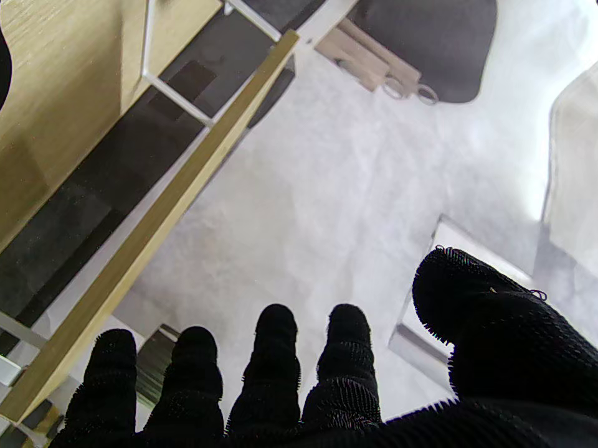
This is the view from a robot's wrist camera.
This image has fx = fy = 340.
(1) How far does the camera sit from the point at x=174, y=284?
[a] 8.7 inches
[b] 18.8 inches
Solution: [b] 18.8 inches
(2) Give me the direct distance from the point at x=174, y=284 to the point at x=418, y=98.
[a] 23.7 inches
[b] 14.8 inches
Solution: [a] 23.7 inches
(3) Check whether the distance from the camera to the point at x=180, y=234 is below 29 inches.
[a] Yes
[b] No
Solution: [a] Yes
